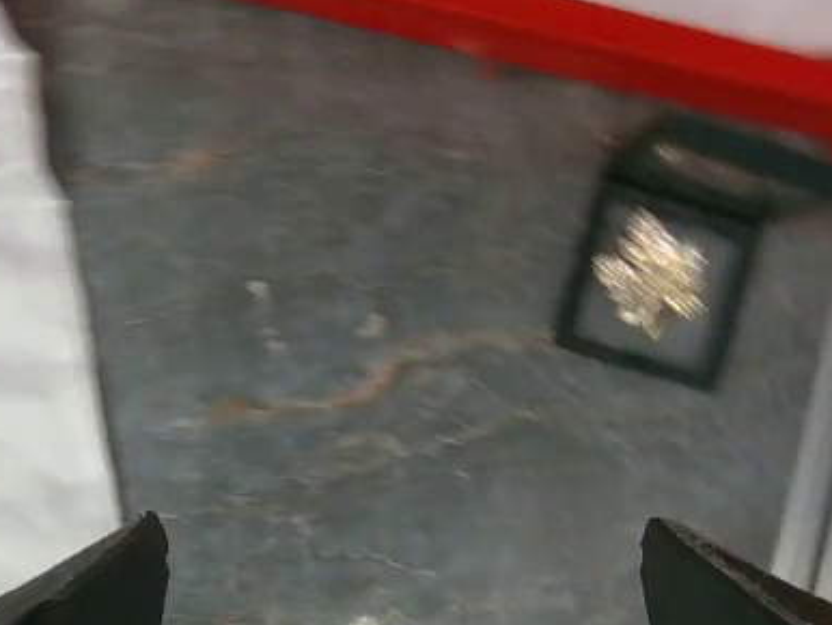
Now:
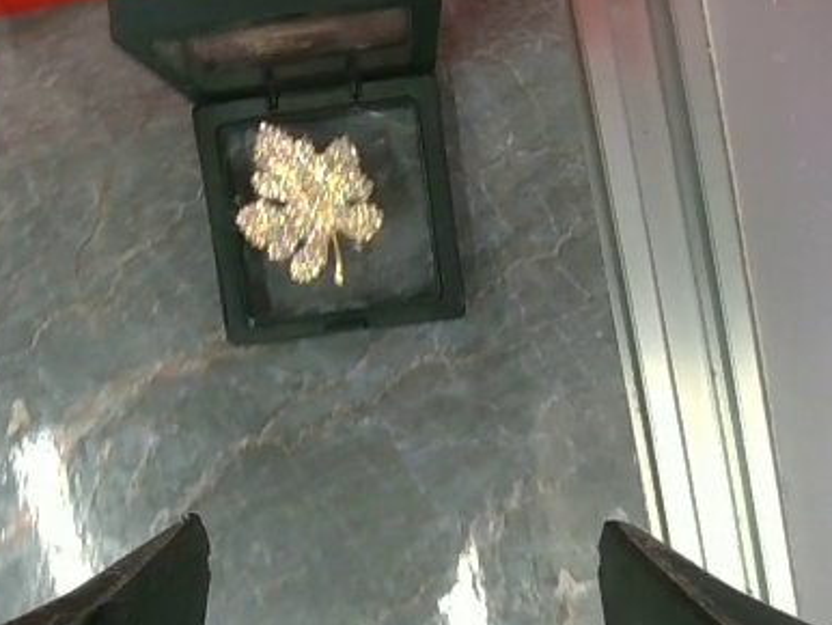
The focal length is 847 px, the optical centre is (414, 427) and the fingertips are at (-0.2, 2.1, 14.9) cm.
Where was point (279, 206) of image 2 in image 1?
[631, 267]
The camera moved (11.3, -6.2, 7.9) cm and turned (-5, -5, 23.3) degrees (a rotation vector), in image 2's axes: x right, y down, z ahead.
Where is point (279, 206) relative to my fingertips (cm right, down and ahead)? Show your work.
In image 1: (631, 267)
Lens distortion: small
Corrected for the turn = (631, 267) rotated by (5, 5, -23.3) degrees = (615, 94)
Shift in x = 615 − 279 = 336 px
Pixels from centre = 615 − 414 = 201 px
Depth = (focal length × move right − pixels from centre × move ahead) ÷ shift = (847 × 11.3 − 201 × 7.9) ÷ 336 = (9571.1 − 1587.9) ÷ 336 = 7983.2 ÷ 336 = 23.8 cm
Right of the camera = (x − centre x) × depth ÷ focal length = (279 − 414) × 23.8 ÷ 847 = -3.8 cm
Down from the camera = (y − centre y) × depth ÷ focal length = (206 − 427) × 23.8 ÷ 847 = -6.2 cm
From the fingertips = (right, down, depth) − fingertips = (-3.8, -6.2, 23.8) − (-0.2, 2.1, 14.9) = (-3.6, -8.3, 8.9) cm
Between the fingers? no
